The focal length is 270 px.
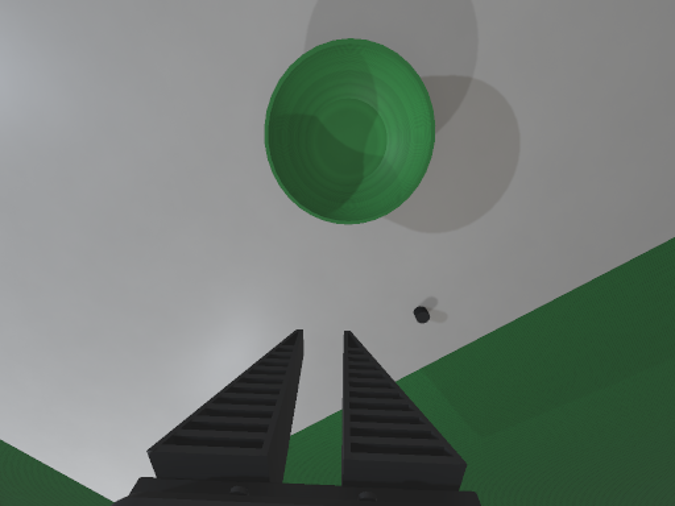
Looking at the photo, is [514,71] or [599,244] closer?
[514,71]

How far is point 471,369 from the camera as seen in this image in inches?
55.92

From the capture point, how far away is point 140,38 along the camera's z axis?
0.707 ft

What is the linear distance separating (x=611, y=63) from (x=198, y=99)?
341mm

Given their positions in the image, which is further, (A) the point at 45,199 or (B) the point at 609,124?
(A) the point at 45,199

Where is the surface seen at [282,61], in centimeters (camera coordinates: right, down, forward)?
(-4.5, -15.7, 22.0)

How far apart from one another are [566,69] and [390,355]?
1.058 ft

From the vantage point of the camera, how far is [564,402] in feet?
4.92

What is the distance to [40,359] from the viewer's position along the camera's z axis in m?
0.34

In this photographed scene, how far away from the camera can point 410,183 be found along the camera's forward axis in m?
0.22

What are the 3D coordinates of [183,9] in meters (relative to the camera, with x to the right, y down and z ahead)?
(-0.119, -0.188, 0.208)

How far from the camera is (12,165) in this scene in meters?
0.25

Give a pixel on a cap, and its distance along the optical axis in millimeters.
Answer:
(421, 314), 297 millimeters

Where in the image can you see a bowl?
(350, 131)

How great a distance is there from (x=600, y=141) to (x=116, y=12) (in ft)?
1.36

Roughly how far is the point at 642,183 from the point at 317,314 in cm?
34.4

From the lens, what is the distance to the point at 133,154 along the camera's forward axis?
249 mm

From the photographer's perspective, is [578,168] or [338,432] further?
[338,432]

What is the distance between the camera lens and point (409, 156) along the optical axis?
22.5 cm
